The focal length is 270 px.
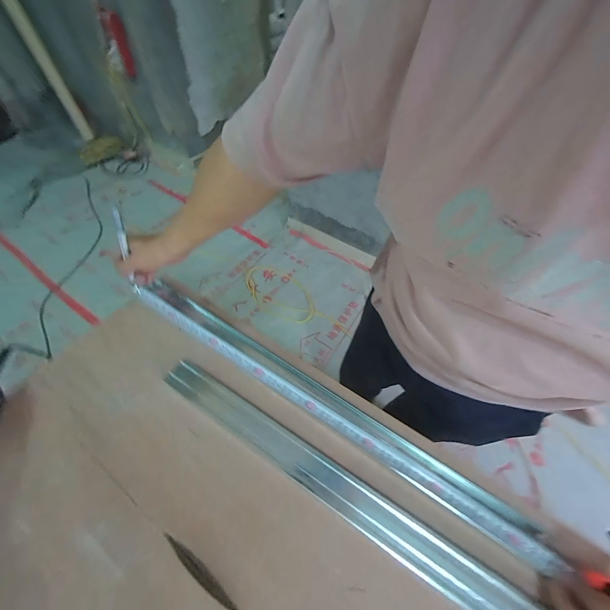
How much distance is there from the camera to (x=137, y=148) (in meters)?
1.994

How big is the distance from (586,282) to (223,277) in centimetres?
148.0

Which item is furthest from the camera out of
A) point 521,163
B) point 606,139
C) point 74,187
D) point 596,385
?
point 74,187

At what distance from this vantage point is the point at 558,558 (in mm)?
328

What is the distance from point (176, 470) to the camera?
0.420 m

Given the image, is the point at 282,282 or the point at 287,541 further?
the point at 282,282

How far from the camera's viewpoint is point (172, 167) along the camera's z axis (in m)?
1.914

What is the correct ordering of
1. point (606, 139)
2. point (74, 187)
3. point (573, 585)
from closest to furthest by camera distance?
1. point (606, 139)
2. point (573, 585)
3. point (74, 187)

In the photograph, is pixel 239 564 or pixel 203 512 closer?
pixel 239 564

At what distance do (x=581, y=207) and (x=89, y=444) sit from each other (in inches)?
24.27

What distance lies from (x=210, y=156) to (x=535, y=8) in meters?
0.313

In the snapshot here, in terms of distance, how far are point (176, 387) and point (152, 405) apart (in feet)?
0.285

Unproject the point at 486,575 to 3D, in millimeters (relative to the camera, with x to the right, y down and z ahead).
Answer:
(216, 323, 323)

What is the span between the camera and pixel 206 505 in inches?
15.70

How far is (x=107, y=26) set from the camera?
4.417ft

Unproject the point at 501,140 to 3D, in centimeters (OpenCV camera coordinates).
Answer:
(11.7, -9.8, 16.1)

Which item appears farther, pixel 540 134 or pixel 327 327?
pixel 327 327

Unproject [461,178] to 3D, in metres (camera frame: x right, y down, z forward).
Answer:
(0.108, -0.087, 0.187)

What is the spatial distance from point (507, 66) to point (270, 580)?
52.2cm

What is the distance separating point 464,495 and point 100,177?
244.7 centimetres

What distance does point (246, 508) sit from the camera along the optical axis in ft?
1.309

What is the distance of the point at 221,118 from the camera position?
2.048 m

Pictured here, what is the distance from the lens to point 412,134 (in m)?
0.190
